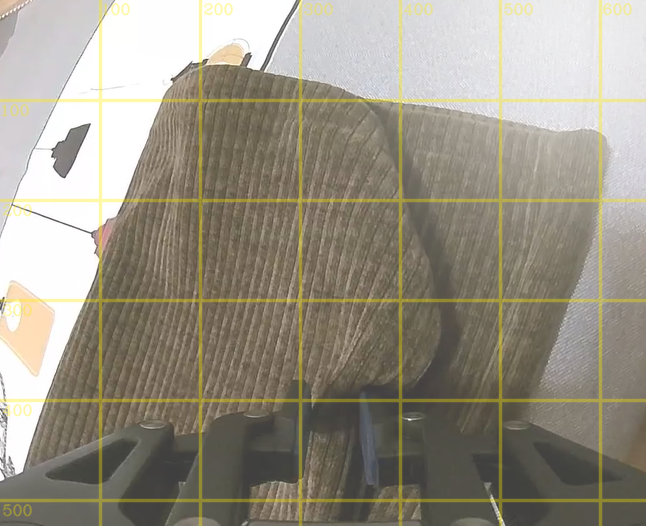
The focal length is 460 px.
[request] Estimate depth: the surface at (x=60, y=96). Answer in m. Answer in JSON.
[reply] {"estimate_m": 0.460}
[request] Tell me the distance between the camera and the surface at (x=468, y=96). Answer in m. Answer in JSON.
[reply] {"estimate_m": 0.192}
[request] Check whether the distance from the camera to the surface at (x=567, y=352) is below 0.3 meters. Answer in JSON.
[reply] {"estimate": true}
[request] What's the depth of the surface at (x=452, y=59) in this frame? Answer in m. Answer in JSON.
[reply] {"estimate_m": 0.202}
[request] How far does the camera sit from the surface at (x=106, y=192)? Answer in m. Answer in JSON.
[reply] {"estimate_m": 0.346}
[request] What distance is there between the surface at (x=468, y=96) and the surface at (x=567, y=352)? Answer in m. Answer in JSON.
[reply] {"estimate_m": 0.119}
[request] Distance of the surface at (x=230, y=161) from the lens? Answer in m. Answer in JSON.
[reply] {"estimate_m": 0.167}
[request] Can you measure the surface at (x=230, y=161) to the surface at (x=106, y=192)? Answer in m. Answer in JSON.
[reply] {"estimate_m": 0.228}
